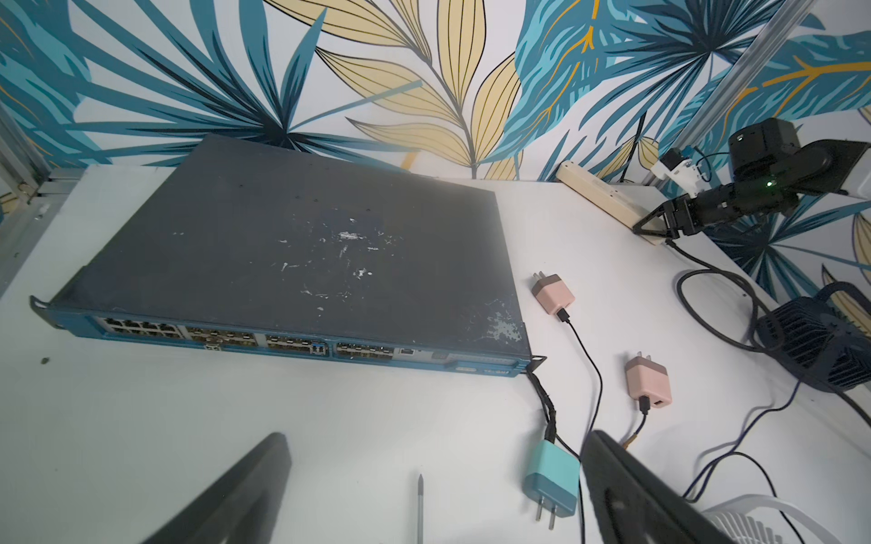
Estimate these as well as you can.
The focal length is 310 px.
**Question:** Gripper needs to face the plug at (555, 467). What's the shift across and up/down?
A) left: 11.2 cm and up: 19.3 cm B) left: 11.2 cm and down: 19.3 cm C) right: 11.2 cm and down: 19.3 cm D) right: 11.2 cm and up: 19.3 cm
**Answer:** C)

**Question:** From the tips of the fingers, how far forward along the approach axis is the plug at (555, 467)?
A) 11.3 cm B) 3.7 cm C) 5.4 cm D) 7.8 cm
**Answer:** A)

